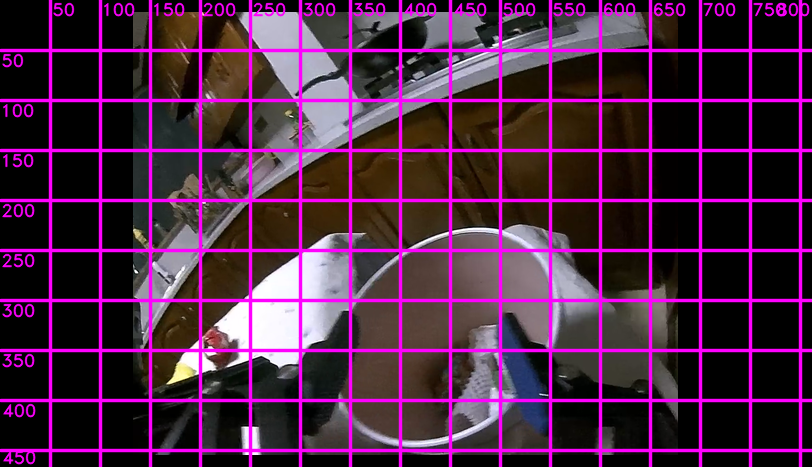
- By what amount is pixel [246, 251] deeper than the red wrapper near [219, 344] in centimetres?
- 107.3 centimeters
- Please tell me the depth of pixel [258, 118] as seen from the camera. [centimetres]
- 173.8 centimeters
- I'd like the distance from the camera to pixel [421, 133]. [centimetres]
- 65.5 centimeters
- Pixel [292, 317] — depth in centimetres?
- 37.0 centimeters
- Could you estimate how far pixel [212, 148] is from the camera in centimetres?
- 177.9 centimeters
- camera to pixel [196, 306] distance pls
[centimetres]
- 119.4 centimeters
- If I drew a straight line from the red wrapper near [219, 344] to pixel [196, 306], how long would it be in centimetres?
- 116.7 centimeters
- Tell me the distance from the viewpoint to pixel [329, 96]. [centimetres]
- 105.8 centimeters
